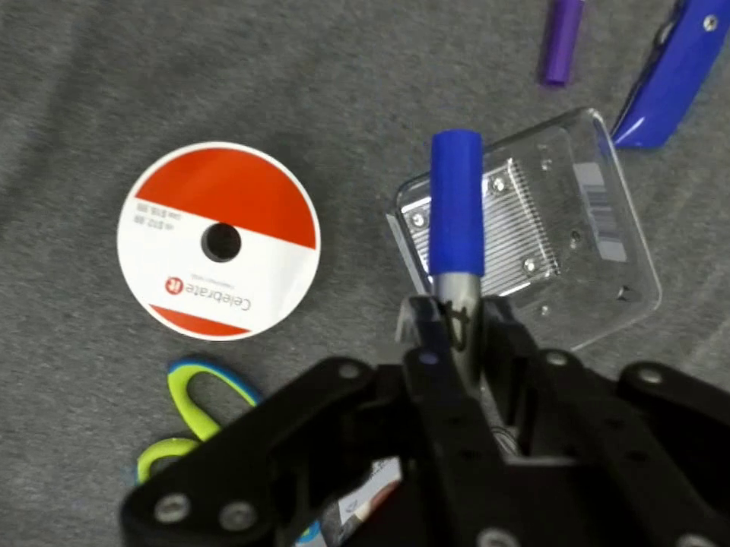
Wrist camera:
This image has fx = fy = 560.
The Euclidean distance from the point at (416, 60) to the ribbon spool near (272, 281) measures 14 cm.
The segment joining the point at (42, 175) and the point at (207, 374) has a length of 13 cm.
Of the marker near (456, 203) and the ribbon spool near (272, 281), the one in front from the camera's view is the marker.
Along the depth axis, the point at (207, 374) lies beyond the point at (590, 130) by 6 cm.
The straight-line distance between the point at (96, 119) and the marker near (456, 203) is 21 cm.
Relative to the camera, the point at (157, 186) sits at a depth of 27 cm.
